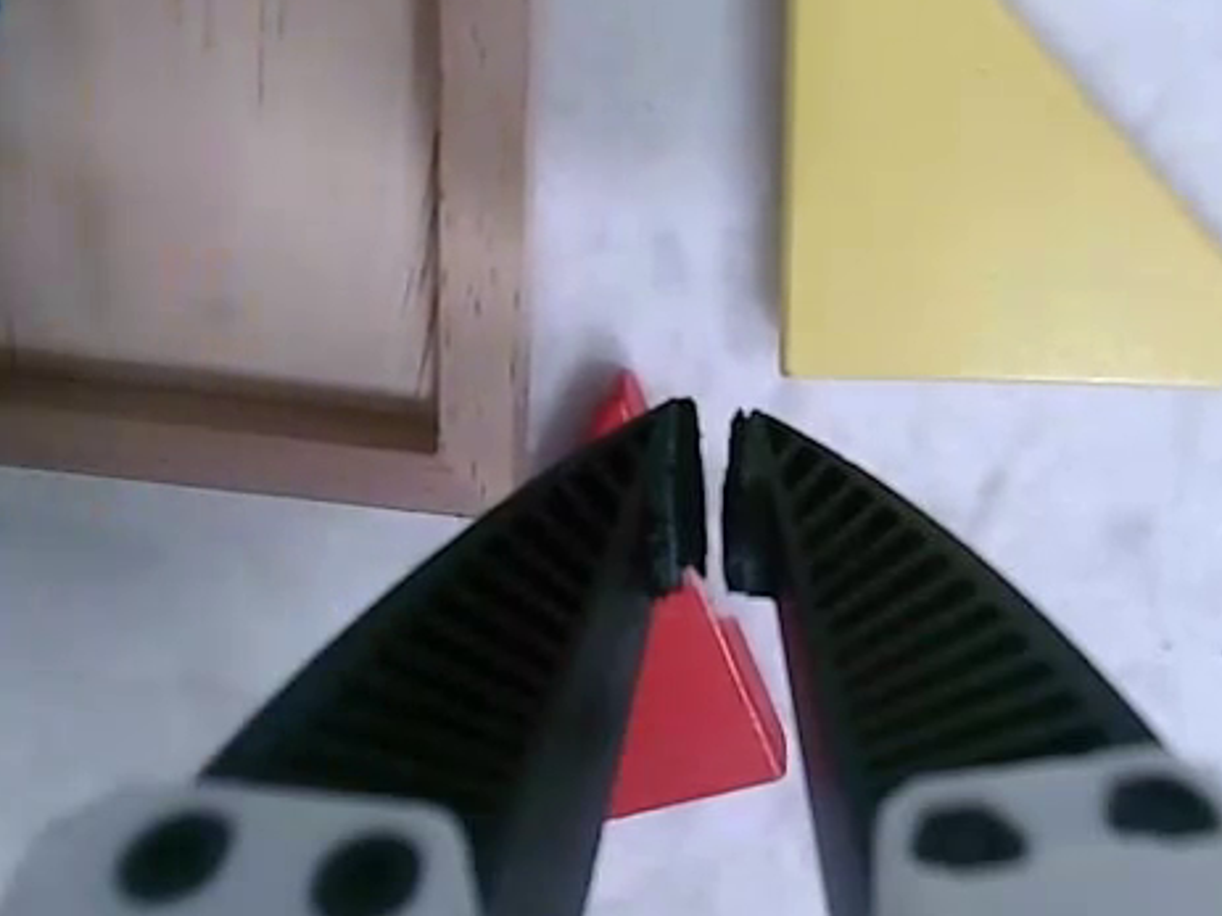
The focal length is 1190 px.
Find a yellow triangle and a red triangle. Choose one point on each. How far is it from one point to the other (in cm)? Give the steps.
Yellow triangle: at (980, 230), depth: about 14.1 cm
Red triangle: at (706, 737), depth: about 17.3 cm
Offset in the image plane: about 8.0 cm
Depth offset = 17.3 - 14.1 = 3.2 cm
Straight-line distance = sqrt(offset in the image plane^2 + depth offset^2) = sqrt(8.0^2 + 3.2^2) = 8.6 cm
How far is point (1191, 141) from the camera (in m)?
0.15
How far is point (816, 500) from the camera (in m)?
0.12
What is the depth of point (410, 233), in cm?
15.0
